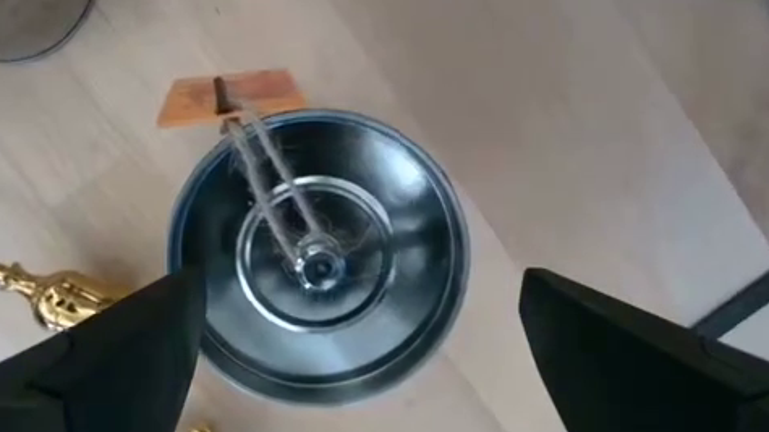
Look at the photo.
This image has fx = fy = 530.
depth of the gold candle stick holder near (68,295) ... 19.5 cm
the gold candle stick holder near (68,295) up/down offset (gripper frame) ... 4.6 cm down
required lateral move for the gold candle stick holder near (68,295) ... left
